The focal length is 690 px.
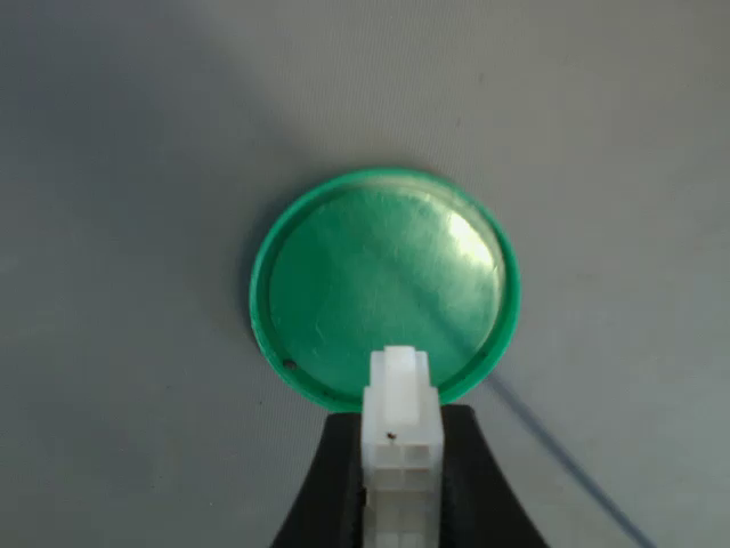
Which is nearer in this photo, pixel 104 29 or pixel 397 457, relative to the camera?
pixel 397 457

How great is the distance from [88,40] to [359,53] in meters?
0.07

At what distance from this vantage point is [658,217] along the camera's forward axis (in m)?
0.23

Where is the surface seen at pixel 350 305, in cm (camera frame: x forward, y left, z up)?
(22.0, 0.5, -1.0)

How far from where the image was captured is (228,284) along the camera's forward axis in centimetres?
21.6

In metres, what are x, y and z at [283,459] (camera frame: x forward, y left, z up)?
(0.237, 0.028, -0.063)

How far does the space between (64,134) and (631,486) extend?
0.744 ft

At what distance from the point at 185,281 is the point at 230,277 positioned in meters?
0.01

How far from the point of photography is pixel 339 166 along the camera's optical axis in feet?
0.68

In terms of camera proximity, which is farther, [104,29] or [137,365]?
[137,365]

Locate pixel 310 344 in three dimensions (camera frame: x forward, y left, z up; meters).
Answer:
(0.222, 0.018, -0.022)

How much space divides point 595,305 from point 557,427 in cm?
4.7

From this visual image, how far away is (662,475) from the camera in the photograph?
0.26 m

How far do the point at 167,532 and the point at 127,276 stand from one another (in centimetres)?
9.3

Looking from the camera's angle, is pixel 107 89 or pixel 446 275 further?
pixel 446 275

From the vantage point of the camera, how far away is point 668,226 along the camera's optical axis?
228 mm

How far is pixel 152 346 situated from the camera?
21.9 cm

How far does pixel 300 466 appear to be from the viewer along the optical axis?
9.41 inches

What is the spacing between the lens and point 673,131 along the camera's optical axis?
218 millimetres

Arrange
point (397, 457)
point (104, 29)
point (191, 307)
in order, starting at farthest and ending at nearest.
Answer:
point (191, 307) → point (104, 29) → point (397, 457)

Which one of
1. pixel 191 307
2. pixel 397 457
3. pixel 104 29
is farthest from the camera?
pixel 191 307

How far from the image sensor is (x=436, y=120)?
208 mm
